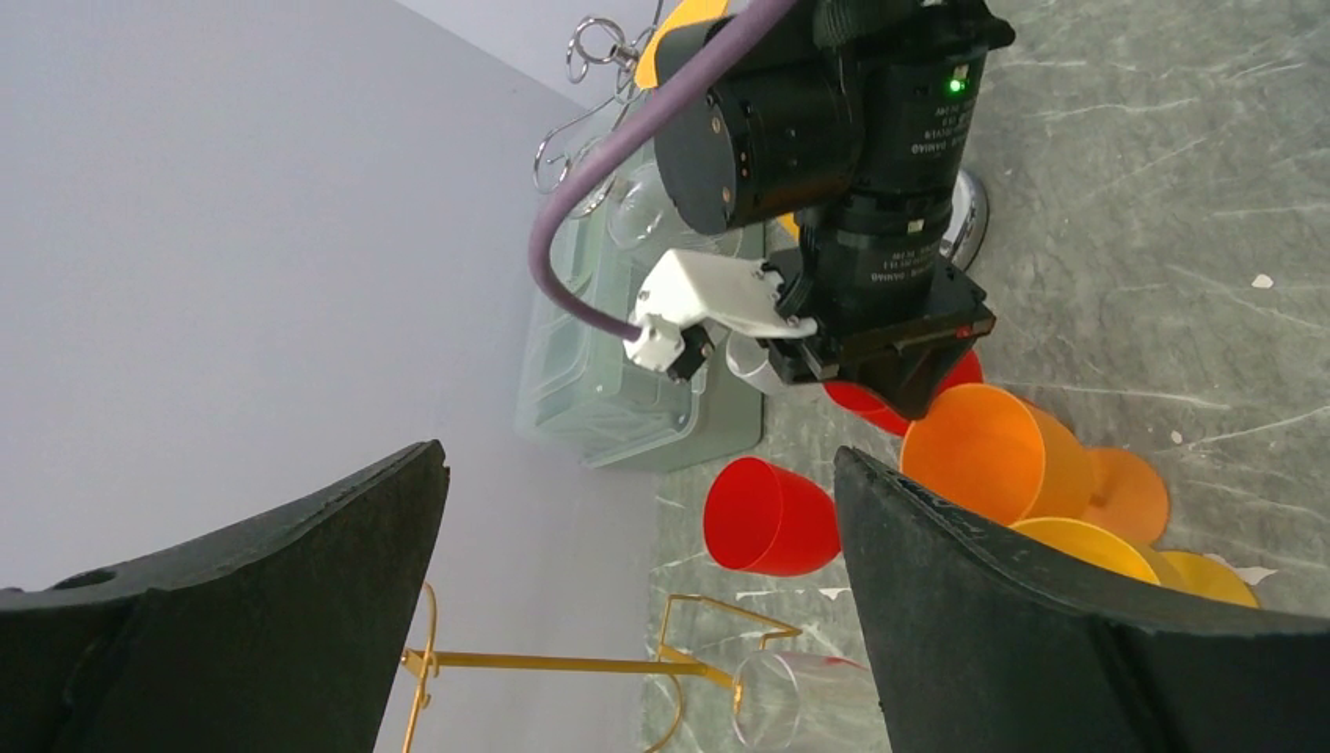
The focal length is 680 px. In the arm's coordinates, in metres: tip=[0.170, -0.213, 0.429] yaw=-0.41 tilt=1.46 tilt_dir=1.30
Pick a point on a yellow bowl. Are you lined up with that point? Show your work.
Yellow bowl: at (1120, 549)
Going straight down, the gripper lands at: (1266, 639)
Offset right in the image ≈ -0.007 m
Offset up in the image ≈ 0.028 m
Image right, in the arm's axes = (cos(yaw), sin(yaw)) = (cos(-0.41), sin(-0.41)) = (0.917, -0.399)
Image up, in the arm's axes = (-sin(yaw), cos(yaw)) = (0.399, 0.917)
Move = offset right × image right + offset up × image up = -0.007 × (0.917, -0.399) + 0.028 × (0.399, 0.917) = (0.005, 0.028) m
Goal = tip + move = (0.170, -0.213) + (0.005, 0.028) = (0.175, -0.185) m
Distance to move = √(0.005² + 0.028²) = 0.028 m
Lined up (within 0.02 m)? 0.028 ≥ 0.02, so no
